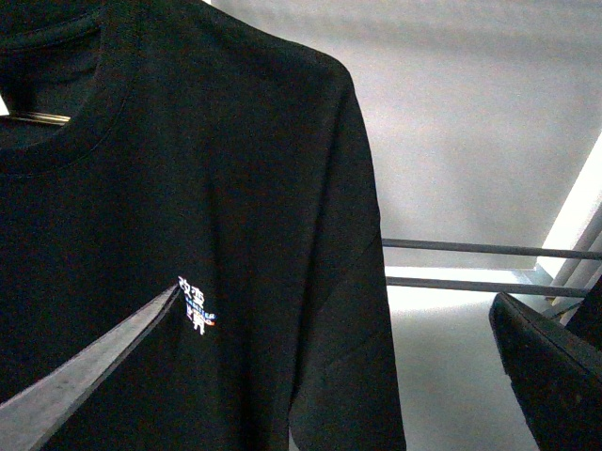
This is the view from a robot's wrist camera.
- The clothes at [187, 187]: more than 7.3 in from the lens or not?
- yep
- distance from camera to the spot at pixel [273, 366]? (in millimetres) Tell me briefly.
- The spot at pixel [273, 366] sits 302 mm from the camera.
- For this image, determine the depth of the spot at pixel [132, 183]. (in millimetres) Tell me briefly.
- The spot at pixel [132, 183] appears at a camera distance of 240 mm.
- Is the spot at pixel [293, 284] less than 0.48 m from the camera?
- yep
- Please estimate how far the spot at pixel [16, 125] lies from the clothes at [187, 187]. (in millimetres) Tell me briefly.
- As the crow flies, the spot at pixel [16, 125] to the clothes at [187, 187] is 127 mm.
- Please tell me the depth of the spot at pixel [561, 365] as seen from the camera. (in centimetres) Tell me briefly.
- The camera sees the spot at pixel [561, 365] at a depth of 7.6 cm.
